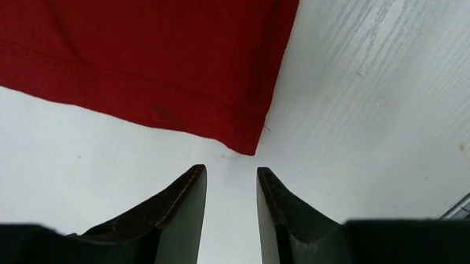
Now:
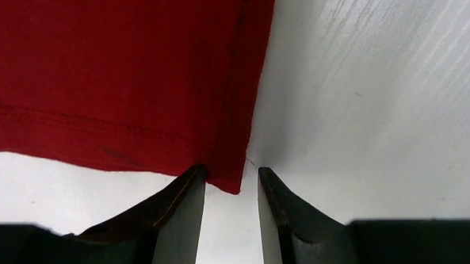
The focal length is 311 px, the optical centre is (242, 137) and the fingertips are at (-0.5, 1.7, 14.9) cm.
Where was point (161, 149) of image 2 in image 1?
[198, 110]
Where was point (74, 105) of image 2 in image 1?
[138, 66]
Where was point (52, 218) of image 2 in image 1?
[92, 173]
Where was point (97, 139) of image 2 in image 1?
[149, 97]
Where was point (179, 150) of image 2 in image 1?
[212, 111]
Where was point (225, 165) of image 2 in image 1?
[246, 127]
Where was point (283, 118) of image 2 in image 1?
[297, 90]
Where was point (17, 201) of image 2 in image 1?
[66, 155]
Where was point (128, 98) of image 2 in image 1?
[180, 63]
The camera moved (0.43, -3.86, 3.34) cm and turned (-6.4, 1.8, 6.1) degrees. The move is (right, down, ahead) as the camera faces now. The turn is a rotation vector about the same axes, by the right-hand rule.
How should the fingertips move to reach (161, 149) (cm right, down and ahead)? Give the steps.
In image 1: (198, 110)
Lens distortion: small
With the camera's turn undone = (198, 110) rotated by (6.4, -1.8, -6.1) degrees = (183, 80)
Parallax in y = 80 - 149 = -69 px
Pixels from centre = 80 - 137 = -57 px
Depth = (focal length × move down - pixels from centre × move ahead) / parallax = (311 × (-3.86) - (-57) × 3.34) / (-69) = (-1200.46 - (-190.38)) / (-69) = -1010.08 / (-69) = 14.6 cm
Right of the camera = (x - centre x) × depth / focal length = (161 - 242) × 14.6 / 311 = -3.8 cm
Down from the camera = (y - centre y) × depth / focal length = (149 - 137) × 14.6 / 311 = 0.6 cm
From the fingertips = (right, down, depth) - fingertips = (-3.8, 0.6, 14.6) - (-0.5, 1.7, 14.9) = (-3.3, -1.1, -0.3) cm
Between the fingers? maybe
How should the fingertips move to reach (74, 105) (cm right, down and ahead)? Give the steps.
In image 1: (138, 66)
Lens distortion: small
With the camera's turn undone = (138, 66) rotated by (6.4, -1.8, -6.1) degrees = (114, 40)
Parallax in y = 40 - 105 = -65 px
Pixels from centre = 40 - 137 = -97 px
Depth = (focal length × move down - pixels from centre × move ahead) / parallax = (311 × (-3.86) - (-97) × 3.34) / (-65) = (-1200.46 - (-323.98)) / (-65) = -876.48 / (-65) = 13.5 cm
Right of the camera = (x - centre x) × depth / focal length = (74 - 242) × 13.5 / 311 = -7.3 cm
Down from the camera = (y - centre y) × depth / focal length = (105 - 137) × 13.5 / 311 = -1.4 cm
From the fingertips = (right, down, depth) - fingertips = (-7.3, -1.4, 13.5) - (-0.5, 1.7, 14.9) = (-6.8, -3.1, -1.4) cm
Between the fingers? no
